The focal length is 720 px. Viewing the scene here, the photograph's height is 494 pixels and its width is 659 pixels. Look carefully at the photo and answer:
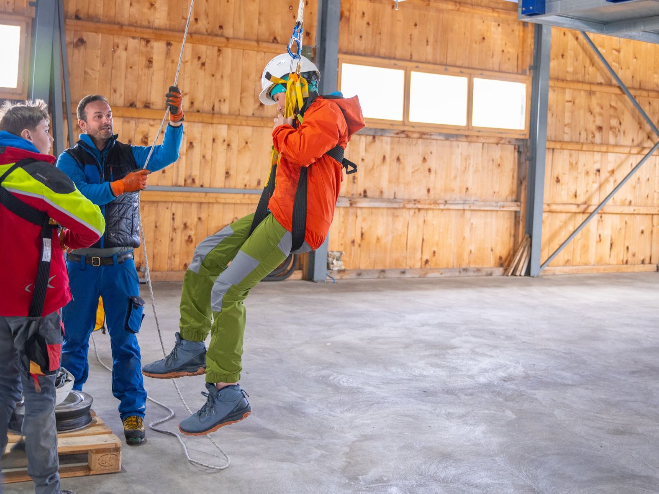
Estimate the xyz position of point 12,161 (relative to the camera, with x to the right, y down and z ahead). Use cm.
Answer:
(-146, -39, 328)

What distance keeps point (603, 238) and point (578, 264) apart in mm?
785

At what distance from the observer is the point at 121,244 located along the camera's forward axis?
4.46 meters

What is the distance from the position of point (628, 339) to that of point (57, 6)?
28.1 ft

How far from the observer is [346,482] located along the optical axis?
13.5 feet

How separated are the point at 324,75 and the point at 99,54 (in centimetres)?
345

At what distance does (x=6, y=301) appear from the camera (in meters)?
3.24

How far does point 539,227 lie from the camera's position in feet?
44.5

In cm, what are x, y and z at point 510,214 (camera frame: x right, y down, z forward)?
(346, -62, 1376)

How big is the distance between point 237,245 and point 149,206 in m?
7.13

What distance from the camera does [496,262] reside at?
13717 millimetres

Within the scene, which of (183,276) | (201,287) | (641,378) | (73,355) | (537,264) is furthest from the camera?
(537,264)

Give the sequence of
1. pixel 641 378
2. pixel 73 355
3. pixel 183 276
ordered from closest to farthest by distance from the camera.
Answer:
pixel 73 355, pixel 641 378, pixel 183 276

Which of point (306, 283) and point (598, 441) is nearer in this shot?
point (598, 441)

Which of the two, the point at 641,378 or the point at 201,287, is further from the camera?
the point at 641,378

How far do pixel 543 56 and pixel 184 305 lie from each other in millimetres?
11180

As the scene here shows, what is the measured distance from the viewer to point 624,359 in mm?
7414

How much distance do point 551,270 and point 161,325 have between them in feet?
28.4

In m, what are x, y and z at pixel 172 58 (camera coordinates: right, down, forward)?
(-2.35, -2.82, 10.70)

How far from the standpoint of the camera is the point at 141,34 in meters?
10.5

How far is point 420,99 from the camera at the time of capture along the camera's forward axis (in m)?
12.6

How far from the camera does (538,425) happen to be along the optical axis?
528cm

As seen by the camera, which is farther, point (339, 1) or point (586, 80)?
point (586, 80)
